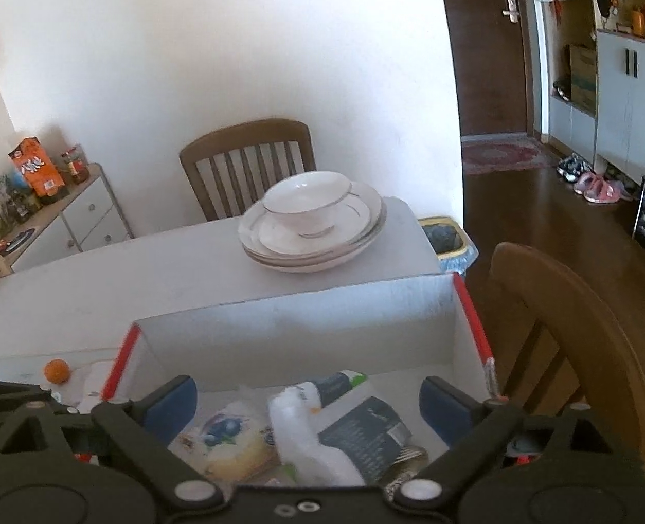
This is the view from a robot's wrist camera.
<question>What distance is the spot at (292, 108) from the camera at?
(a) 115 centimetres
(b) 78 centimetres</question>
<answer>a</answer>
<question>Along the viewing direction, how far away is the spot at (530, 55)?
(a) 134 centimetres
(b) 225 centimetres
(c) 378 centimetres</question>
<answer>b</answer>
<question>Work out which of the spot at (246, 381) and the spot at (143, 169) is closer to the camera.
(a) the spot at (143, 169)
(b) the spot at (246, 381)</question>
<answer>b</answer>
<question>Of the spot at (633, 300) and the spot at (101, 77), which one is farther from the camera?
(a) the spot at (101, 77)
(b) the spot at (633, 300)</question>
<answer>b</answer>
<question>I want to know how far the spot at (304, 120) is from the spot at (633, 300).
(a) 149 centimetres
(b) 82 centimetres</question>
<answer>a</answer>
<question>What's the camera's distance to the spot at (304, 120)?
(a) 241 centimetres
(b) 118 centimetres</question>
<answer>b</answer>
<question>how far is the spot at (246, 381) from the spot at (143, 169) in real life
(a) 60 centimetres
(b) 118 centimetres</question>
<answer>b</answer>
